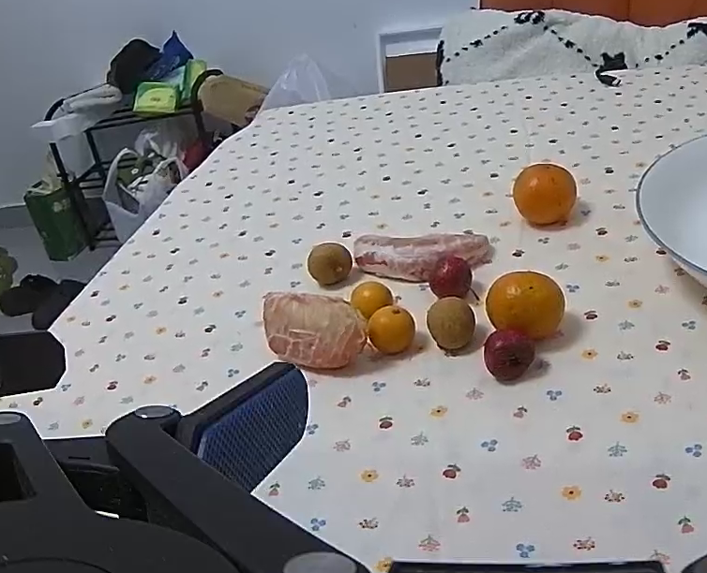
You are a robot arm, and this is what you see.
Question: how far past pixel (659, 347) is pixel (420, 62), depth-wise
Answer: ~149.4 cm

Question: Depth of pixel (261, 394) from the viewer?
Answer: ~12.3 cm

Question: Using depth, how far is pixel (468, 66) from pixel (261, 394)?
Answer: ~101.2 cm

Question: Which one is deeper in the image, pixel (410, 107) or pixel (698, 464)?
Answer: pixel (410, 107)

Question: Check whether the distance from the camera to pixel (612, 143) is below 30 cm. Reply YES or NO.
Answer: NO

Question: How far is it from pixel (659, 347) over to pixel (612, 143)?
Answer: ~25.4 cm

